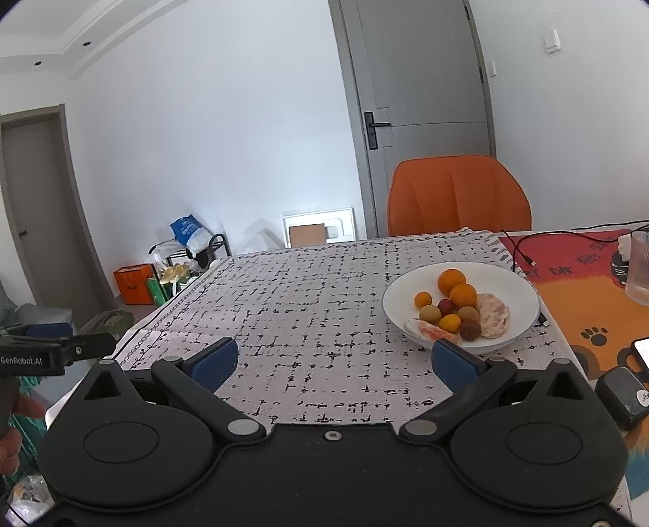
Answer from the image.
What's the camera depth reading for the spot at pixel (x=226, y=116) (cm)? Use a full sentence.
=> The spot at pixel (x=226, y=116) is at a depth of 173 centimeters.
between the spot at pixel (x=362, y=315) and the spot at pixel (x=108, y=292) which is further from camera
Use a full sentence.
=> From the camera's viewpoint, the farther of the spot at pixel (x=362, y=315) and the spot at pixel (x=108, y=292) is the spot at pixel (x=108, y=292).
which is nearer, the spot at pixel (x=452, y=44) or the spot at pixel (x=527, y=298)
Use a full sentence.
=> Out of the spot at pixel (x=452, y=44) and the spot at pixel (x=527, y=298), closest to the camera is the spot at pixel (x=527, y=298).
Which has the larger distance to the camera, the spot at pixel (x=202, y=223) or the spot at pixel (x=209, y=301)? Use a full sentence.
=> Between the spot at pixel (x=202, y=223) and the spot at pixel (x=209, y=301), the greater distance from the camera belongs to the spot at pixel (x=202, y=223).
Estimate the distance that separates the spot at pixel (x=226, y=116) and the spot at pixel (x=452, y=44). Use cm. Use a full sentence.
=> distance from the spot at pixel (x=226, y=116) to the spot at pixel (x=452, y=44) is roughly 152 centimeters
